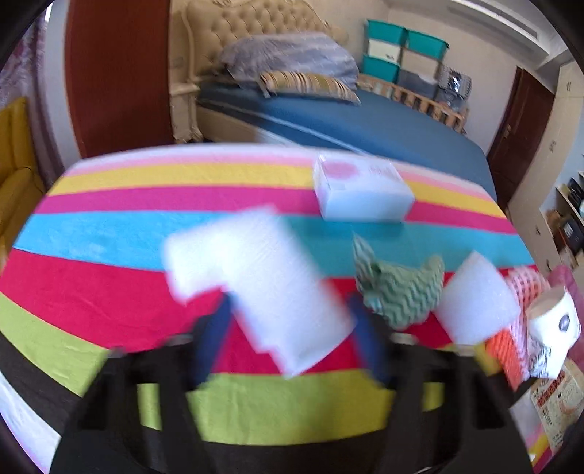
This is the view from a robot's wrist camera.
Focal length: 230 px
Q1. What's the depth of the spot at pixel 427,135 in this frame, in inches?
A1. ~39.9 in.

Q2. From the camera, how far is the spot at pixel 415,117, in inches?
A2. ~51.3 in.

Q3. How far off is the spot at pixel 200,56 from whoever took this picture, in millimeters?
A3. ~1184 mm.

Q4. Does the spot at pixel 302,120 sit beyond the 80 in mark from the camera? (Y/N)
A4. N.

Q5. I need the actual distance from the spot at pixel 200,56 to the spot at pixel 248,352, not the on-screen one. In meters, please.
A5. ~1.936 m.

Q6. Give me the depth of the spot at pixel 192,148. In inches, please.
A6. ~11.5 in.

